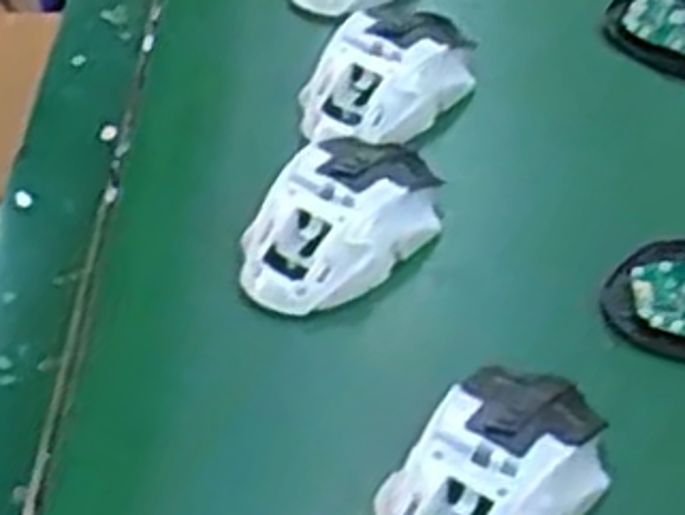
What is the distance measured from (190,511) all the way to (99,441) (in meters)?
0.05

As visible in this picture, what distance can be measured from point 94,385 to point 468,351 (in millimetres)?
163

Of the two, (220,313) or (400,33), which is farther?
(400,33)

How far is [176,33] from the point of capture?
2.703 feet

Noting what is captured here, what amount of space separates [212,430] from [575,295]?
174 millimetres

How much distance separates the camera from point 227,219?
0.69 meters

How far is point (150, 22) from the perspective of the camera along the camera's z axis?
2.663 feet

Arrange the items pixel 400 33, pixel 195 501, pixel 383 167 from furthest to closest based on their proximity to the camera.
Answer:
pixel 400 33 > pixel 383 167 > pixel 195 501

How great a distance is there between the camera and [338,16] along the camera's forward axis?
81.6 centimetres

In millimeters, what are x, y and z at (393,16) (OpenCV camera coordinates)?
(27, -129, 791)

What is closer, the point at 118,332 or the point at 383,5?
the point at 118,332

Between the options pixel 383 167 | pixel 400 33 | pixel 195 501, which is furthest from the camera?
pixel 400 33

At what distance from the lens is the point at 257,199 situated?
695 mm

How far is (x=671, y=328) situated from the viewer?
2.147ft

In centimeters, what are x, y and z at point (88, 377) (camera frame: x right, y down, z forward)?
(-11.0, 5.2, 63.9)

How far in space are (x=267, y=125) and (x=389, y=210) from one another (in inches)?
4.21

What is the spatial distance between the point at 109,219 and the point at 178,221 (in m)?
0.03

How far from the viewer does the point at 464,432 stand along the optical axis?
0.57m

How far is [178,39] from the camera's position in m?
0.82

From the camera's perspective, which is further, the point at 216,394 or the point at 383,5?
the point at 383,5

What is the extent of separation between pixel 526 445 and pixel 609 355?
3.91 inches

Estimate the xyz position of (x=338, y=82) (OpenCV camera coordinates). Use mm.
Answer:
(-2, -88, 741)

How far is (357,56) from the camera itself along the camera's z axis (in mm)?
740
